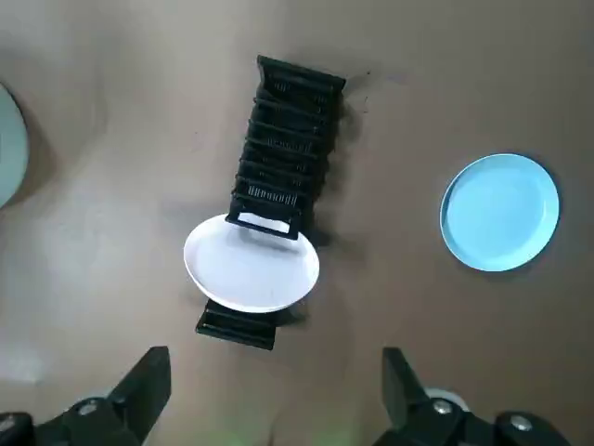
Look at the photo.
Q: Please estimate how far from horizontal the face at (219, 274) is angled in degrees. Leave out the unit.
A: 74
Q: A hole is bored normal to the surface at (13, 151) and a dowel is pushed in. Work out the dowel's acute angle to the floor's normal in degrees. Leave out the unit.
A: 89
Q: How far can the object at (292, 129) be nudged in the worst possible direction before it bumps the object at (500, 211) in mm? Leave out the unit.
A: 188
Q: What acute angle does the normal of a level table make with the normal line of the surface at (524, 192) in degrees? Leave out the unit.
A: 1
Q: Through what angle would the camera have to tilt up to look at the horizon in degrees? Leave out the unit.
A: 80
